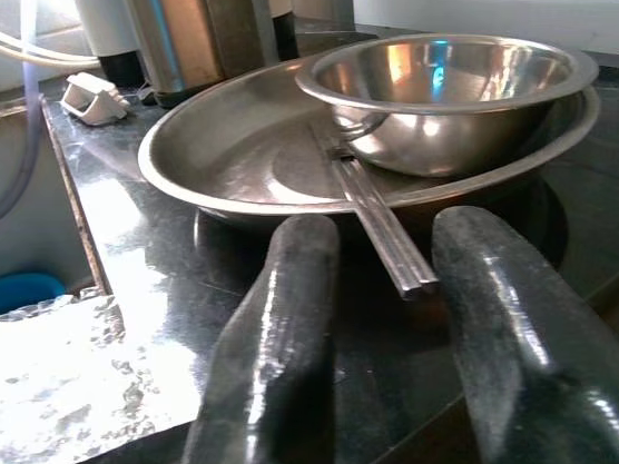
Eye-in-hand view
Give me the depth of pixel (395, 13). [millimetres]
493
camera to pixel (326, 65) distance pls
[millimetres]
211
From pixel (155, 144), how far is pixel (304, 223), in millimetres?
139
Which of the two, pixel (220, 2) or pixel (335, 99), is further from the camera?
pixel (220, 2)
